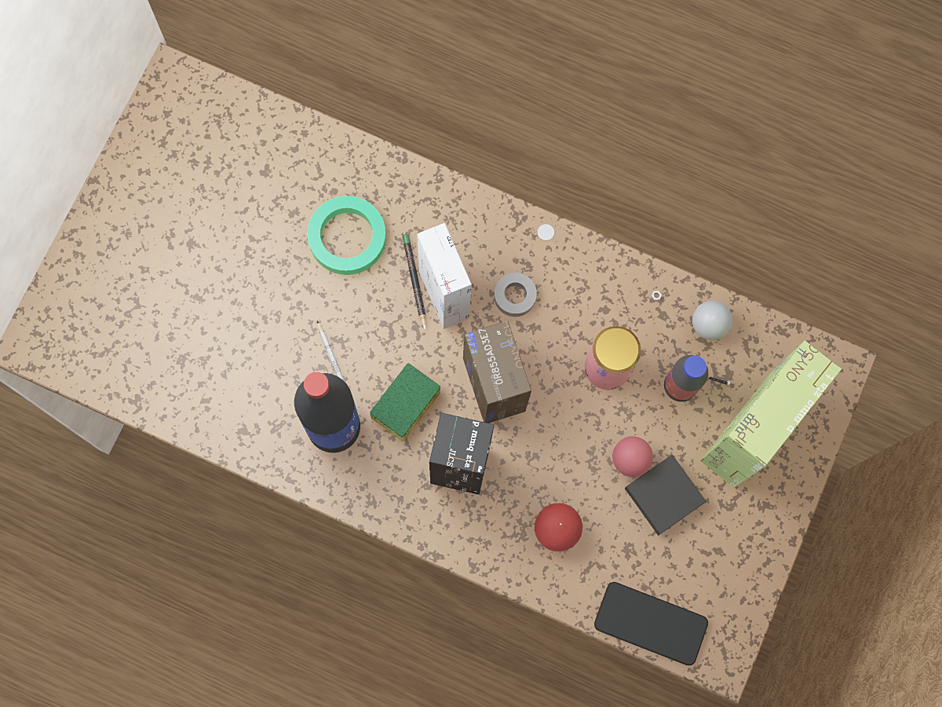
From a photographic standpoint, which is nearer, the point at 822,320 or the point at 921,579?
the point at 921,579

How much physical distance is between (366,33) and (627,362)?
1360 millimetres

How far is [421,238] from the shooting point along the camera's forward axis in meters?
1.98

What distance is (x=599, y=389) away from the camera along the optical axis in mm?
2134

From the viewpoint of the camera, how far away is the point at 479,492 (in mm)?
2078

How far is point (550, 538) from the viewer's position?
2.03 meters

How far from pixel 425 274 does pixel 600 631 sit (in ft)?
1.81

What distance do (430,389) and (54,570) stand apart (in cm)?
113.2

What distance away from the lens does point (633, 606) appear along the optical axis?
2.06 m

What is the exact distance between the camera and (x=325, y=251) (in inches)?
84.50

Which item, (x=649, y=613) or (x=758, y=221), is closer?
(x=649, y=613)

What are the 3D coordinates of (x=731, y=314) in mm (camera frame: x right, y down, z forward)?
(370, -55, 2120)

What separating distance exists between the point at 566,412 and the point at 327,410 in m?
0.40

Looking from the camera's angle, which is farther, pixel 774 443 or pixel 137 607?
pixel 137 607

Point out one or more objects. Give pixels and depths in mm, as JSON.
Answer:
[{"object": "box", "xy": [771, 415], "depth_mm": 1912}, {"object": "phone", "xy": [651, 623], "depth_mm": 2055}]

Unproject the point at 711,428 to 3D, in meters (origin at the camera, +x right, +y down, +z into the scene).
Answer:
(0.343, 0.107, 2.125)

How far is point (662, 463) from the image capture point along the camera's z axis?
2.09 m

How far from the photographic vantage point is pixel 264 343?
7.020ft
